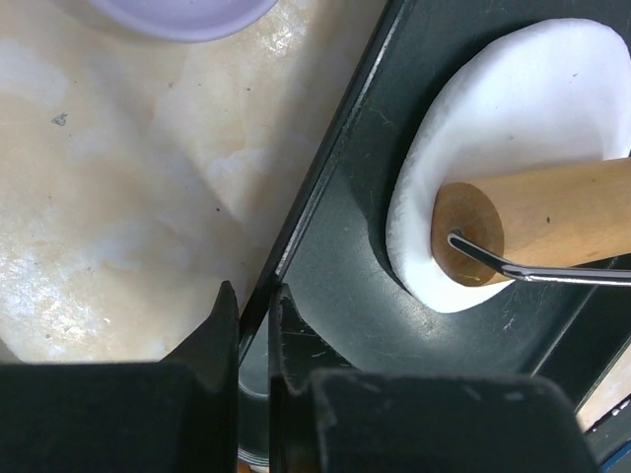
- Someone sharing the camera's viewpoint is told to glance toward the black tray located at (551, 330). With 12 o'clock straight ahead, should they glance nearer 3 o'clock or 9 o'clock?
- 3 o'clock
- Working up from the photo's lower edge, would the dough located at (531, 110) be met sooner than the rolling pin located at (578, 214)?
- no
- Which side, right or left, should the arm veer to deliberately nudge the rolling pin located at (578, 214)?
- right
